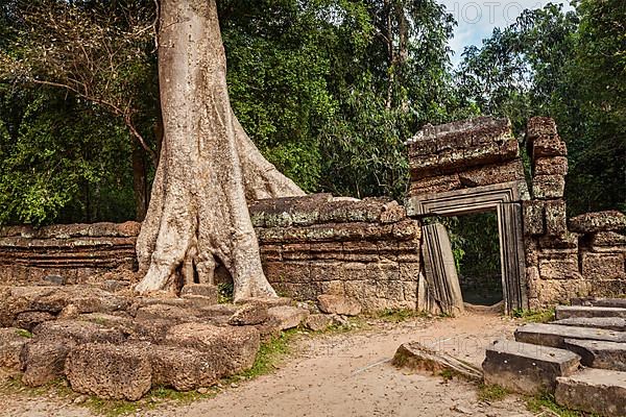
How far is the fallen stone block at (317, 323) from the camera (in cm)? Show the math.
Edge pixels: (305, 324), (332, 320)
True size ≈ 31.0 cm
Size in pixels = √((332 − 305)² + (324 − 320)²) = 27 px
Focal length ≈ 490 px
Distance = focal length × true size ÷ size in pixels = 490 × 31.0 ÷ 27 = 562.6 cm
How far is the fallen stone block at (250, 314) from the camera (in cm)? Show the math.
Edge pixels: (228, 319), (268, 318)
True size ≈ 38.1 cm
Size in pixels = √((268 − 228)² + (319 − 318)²) = 40 px
Distance = focal length × true size ÷ size in pixels = 490 × 38.1 ÷ 40 = 466.7 cm
